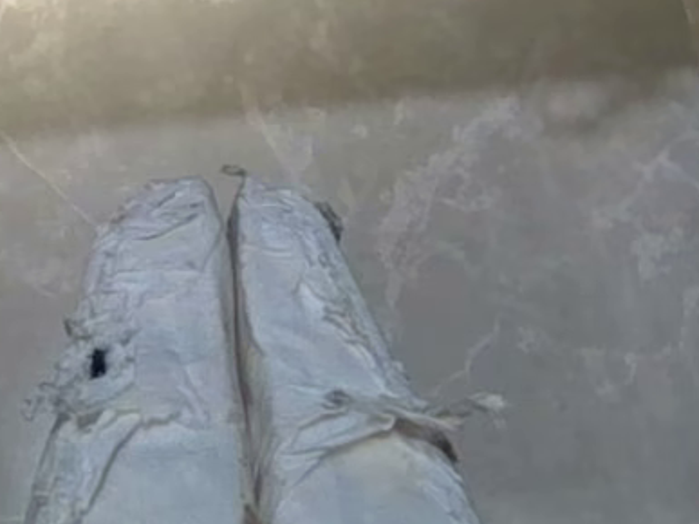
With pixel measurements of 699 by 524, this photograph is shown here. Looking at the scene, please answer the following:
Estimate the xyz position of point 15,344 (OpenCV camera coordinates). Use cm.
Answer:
(-21.0, 5.2, 69.8)

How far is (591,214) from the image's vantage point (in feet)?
2.60

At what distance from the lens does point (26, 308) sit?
0.71 metres

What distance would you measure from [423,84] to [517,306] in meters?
0.17

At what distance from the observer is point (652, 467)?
28.98 inches

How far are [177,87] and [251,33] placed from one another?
2.59 inches

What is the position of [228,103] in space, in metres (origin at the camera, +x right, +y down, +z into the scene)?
(-0.084, -0.105, 0.777)

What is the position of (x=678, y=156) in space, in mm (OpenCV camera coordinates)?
(210, -69, 818)

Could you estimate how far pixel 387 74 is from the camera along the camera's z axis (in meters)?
0.80

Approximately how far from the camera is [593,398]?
29.34 inches

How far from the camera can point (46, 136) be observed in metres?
0.75

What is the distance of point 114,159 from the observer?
2.464 ft

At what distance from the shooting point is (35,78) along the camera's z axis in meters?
0.76

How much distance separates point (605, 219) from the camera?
79.3 centimetres
